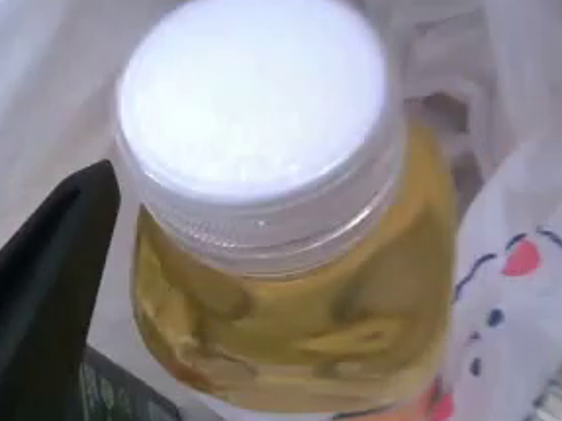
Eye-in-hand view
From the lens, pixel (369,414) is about 14.0 centimetres away.
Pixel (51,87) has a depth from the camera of 21.7 centimetres.
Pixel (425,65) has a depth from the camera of 27.6 centimetres.
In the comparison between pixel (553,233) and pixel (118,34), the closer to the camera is pixel (553,233).
